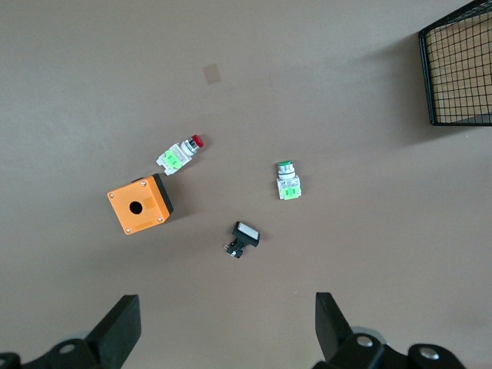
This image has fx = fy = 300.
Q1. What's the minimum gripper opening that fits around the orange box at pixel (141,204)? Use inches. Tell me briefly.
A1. The breadth of the orange box at pixel (141,204) is about 3.5 inches.

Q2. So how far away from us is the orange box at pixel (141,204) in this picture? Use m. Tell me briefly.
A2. Looking through the camera, the orange box at pixel (141,204) is about 0.493 metres away.

